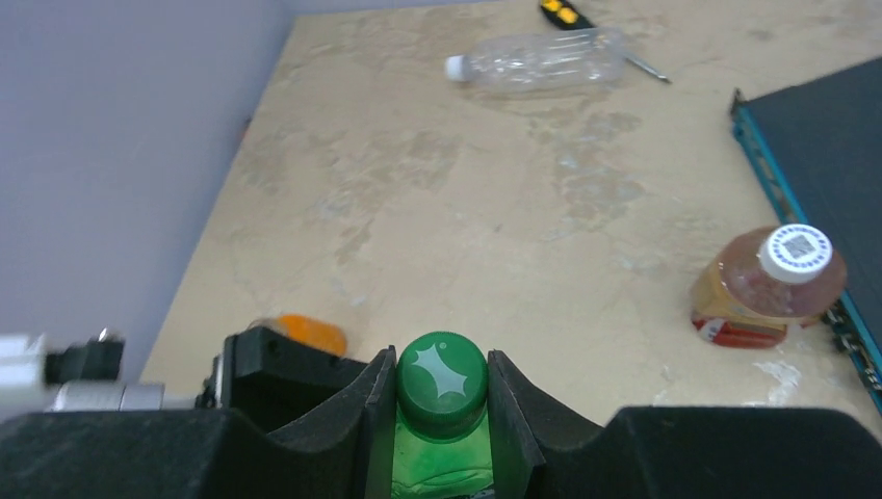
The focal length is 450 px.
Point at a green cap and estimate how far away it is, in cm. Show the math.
Location: (442, 364)
Edge pixels: (442, 332), (442, 439)
Span in the image = 439 - 332 = 107 px
True span ≈ 3.0 cm
Depth = focal length * true span / span in the image = 450 * 3.0 / 107 = 12.6 cm
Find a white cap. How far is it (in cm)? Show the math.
Location: (798, 248)
Edge pixels: (776, 278), (815, 229)
Span in the image = sqrt((815 - 776)^2 + (278 - 229)^2) = 63 px
True span ≈ 3.3 cm
Depth = focal length * true span / span in the image = 450 * 3.3 / 63 = 23.6 cm
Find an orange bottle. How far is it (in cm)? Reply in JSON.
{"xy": [319, 335], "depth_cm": 49.9}
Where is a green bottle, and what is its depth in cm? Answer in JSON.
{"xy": [442, 467], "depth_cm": 13.6}
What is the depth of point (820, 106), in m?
0.390
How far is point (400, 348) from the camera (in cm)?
51.7
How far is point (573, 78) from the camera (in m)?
0.529
